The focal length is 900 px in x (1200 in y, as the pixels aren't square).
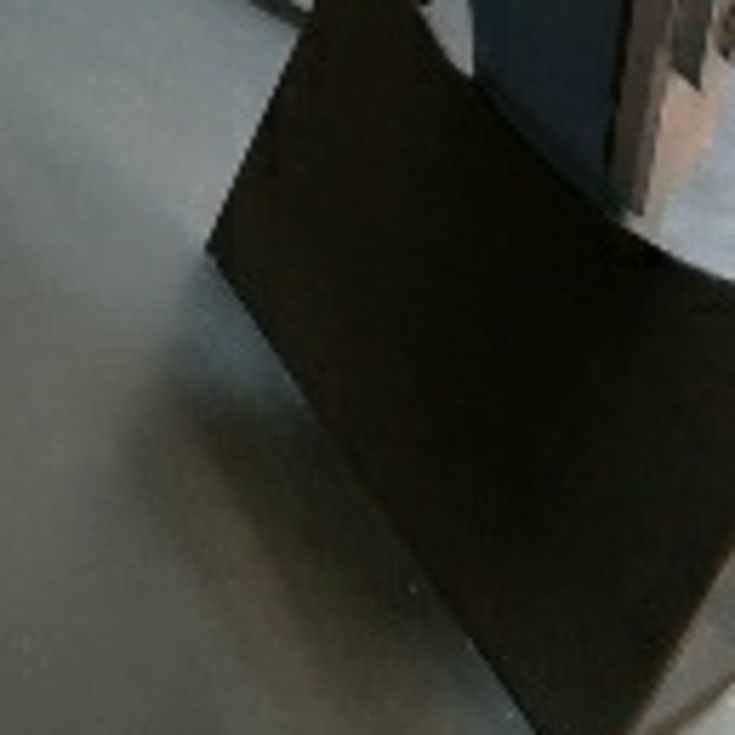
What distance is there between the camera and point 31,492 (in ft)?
0.401

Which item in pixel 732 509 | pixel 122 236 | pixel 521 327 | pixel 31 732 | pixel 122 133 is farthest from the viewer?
pixel 122 133

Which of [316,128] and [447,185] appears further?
[316,128]

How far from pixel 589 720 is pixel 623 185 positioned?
65 millimetres

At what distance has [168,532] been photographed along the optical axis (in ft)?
0.433

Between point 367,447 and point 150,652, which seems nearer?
point 150,652

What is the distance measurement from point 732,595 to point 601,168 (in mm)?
102

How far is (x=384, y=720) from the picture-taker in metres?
0.130

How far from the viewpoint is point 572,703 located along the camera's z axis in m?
0.146

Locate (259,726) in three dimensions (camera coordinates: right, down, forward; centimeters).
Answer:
(-1.3, 3.3, 11.6)

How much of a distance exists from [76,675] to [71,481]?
0.027 meters

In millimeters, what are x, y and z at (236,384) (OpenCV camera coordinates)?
(-24, 2, 172)

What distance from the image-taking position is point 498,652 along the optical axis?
155 mm

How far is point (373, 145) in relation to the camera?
179 mm

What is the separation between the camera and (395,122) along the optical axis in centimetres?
17.5

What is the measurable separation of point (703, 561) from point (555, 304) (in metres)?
0.040

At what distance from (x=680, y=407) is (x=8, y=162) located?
5.13 inches

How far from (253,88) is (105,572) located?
23.1 cm

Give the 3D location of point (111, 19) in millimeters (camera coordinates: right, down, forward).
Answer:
(-80, -82, 285)

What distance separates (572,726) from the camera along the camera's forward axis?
14.6 cm

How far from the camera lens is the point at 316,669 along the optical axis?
13.0 cm

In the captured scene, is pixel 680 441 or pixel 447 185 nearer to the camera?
pixel 680 441

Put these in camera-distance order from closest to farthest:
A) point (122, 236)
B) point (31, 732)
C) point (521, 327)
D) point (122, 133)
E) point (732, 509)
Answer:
1. point (31, 732)
2. point (732, 509)
3. point (521, 327)
4. point (122, 236)
5. point (122, 133)
